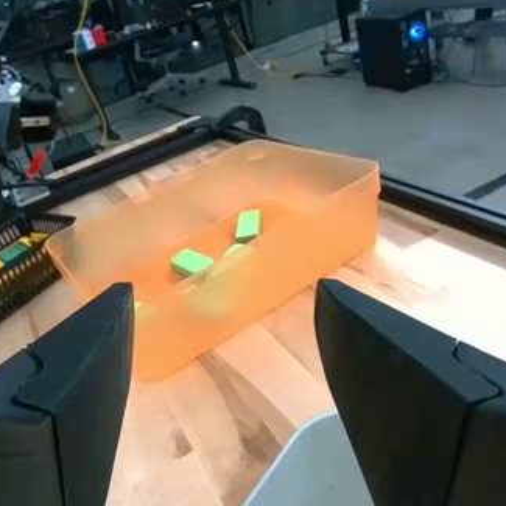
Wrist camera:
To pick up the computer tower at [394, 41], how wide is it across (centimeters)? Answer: 43.5 cm
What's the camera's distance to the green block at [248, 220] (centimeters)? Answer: 51.4 cm
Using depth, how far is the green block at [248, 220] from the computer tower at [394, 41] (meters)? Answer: 3.239 m
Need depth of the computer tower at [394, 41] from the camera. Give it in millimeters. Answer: 3252 mm
